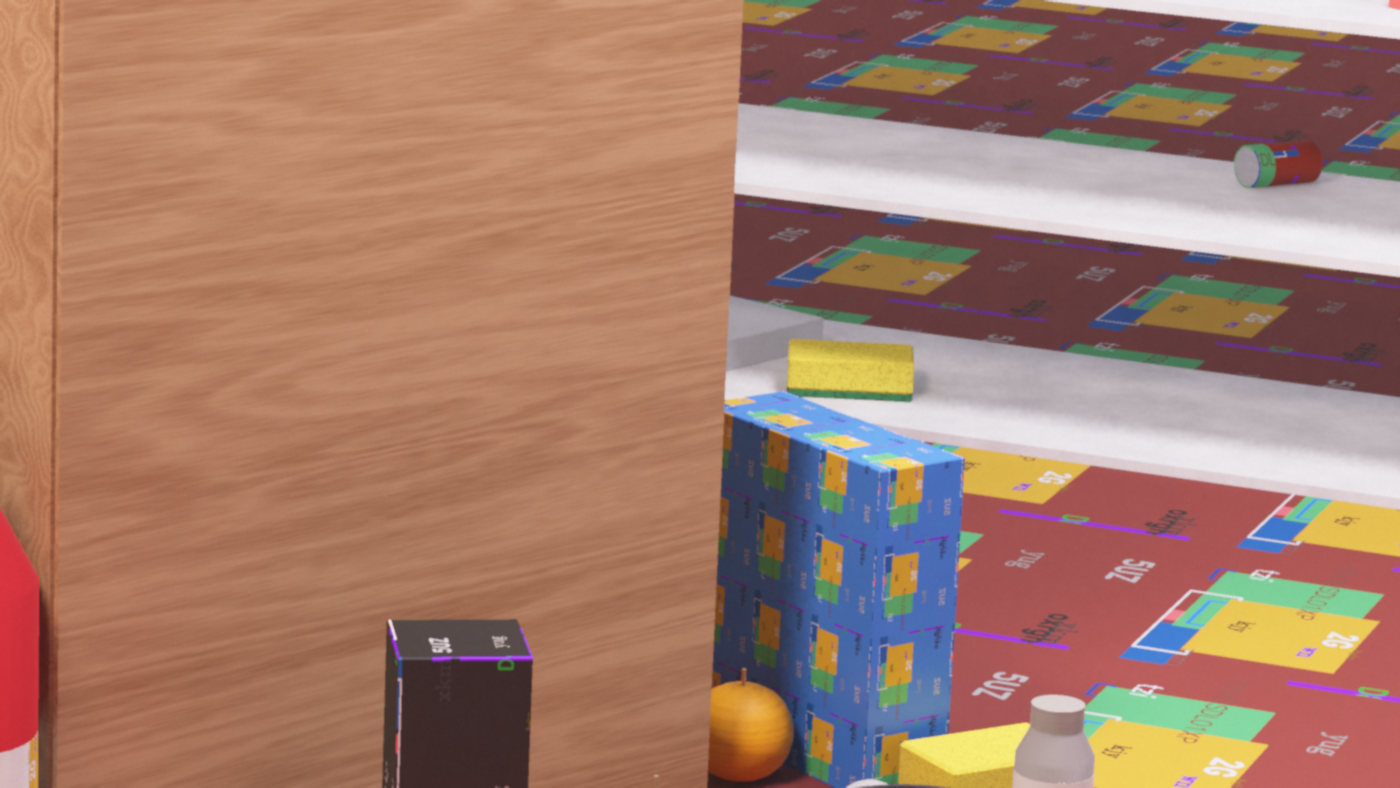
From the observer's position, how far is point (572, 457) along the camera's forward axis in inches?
100.46

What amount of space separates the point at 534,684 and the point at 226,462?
279 mm

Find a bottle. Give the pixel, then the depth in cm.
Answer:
(1055, 746), 259.4 cm

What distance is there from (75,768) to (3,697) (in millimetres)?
82

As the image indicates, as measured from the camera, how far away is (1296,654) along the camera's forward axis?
303.6 centimetres

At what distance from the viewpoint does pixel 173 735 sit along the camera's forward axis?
237.9 cm

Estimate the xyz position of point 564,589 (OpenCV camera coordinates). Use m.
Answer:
(-0.075, 0.108, 2.569)

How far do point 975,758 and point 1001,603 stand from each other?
0.43 meters

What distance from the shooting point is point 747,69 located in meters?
4.95

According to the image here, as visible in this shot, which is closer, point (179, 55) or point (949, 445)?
point (179, 55)

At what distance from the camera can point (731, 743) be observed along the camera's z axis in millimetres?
2718

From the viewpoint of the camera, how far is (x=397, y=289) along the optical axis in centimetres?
242.9

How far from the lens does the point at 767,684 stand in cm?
278.4

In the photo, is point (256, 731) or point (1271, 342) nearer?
point (256, 731)

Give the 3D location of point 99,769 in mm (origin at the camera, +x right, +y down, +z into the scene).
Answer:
(-302, 189, 2347)

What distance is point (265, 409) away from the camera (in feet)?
7.80

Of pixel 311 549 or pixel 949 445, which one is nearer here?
pixel 311 549

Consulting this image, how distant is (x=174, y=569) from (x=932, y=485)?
0.53 meters
